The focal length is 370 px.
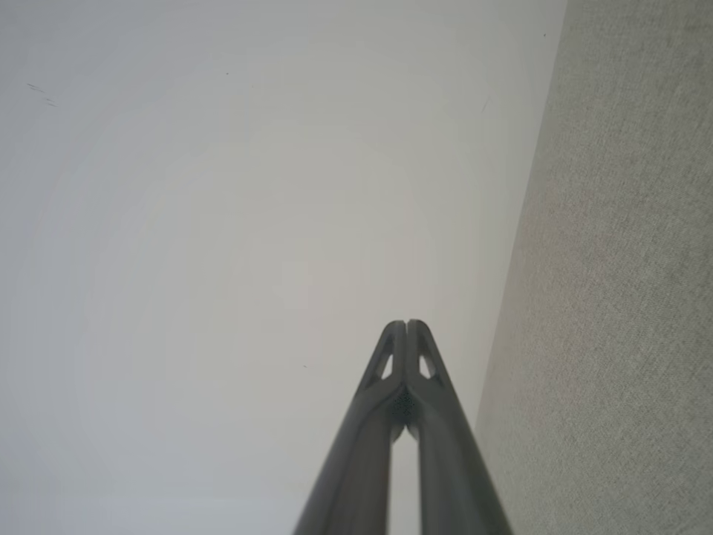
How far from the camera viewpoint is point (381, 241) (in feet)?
1.836

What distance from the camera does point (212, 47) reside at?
47.7 centimetres

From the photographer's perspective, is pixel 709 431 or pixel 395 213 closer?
pixel 709 431

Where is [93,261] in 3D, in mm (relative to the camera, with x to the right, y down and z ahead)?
(-391, -8, 591)

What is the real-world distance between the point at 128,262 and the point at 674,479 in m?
0.665

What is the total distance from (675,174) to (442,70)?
15.50 inches

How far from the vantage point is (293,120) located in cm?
50.9

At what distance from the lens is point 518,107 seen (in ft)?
1.568

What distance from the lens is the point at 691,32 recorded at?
0.134 meters

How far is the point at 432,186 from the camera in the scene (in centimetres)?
52.5

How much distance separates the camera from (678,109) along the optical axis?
143 mm

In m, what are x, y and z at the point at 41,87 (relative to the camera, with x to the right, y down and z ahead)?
(-0.397, -0.229, 0.494)

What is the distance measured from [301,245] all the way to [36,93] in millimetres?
383

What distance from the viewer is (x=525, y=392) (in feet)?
1.051

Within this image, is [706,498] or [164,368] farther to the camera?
[164,368]

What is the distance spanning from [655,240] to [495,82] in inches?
15.48

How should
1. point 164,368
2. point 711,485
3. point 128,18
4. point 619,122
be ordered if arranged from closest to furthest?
1. point 711,485
2. point 619,122
3. point 128,18
4. point 164,368

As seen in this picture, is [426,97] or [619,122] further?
[426,97]

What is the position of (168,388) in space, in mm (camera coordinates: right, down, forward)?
(-325, 213, 678)

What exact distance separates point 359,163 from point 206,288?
1.014ft

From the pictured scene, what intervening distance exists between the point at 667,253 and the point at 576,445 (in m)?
0.148

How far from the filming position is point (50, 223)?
1.859 feet

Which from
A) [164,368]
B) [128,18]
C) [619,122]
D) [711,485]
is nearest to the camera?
[711,485]
